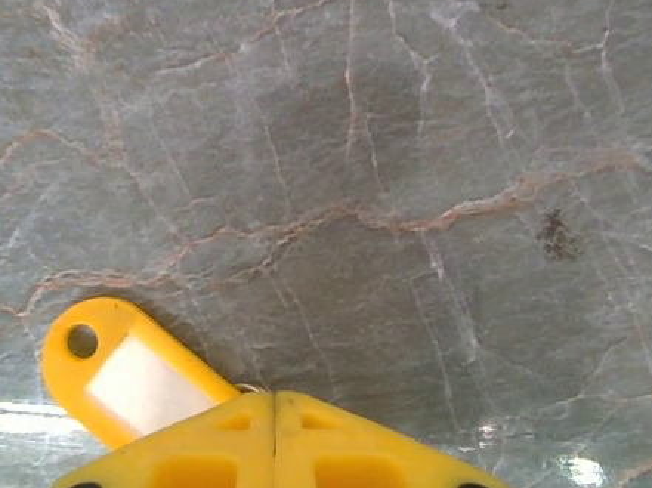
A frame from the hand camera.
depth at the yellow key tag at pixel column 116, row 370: 0.103 m
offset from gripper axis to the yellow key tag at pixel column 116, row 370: 0.029 m to the left; 0.000 m up
